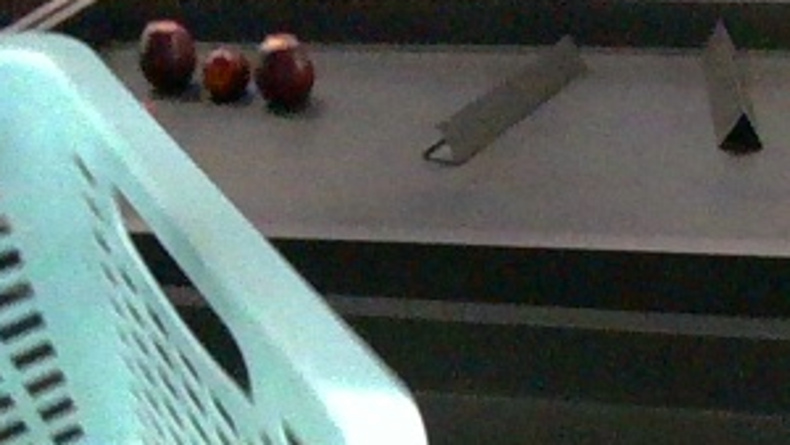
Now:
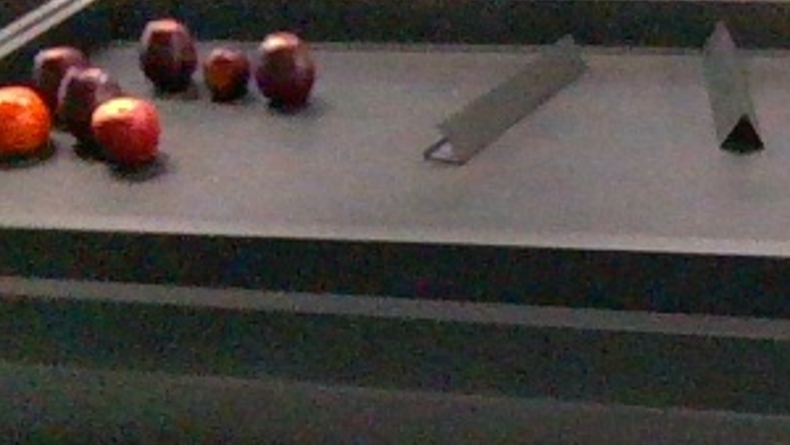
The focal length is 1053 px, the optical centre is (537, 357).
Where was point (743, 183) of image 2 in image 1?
[742, 182]
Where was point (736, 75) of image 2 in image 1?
[735, 75]
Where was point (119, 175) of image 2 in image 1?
hidden
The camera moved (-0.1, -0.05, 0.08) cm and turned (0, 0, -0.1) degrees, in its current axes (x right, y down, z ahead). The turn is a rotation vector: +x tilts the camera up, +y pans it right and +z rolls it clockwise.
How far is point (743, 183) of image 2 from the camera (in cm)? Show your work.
Match in image 1: (742, 182)
Lens distortion: small
Without the rotation = (742, 182) rotated by (0, 0, 0.1) degrees = (742, 182)
Shift in x = 742 - 743 = -1 px, too small to triangulate
Depth by eye: about 112.7 cm
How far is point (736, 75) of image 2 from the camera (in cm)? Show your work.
Match in image 1: (735, 75)
Lens distortion: small
Without the rotation = (735, 75) rotated by (0, 0, 0.1) degrees = (735, 75)
Shift in x = 735 - 736 = -1 px, too small to triangulate
Depth by eye: about 130.9 cm
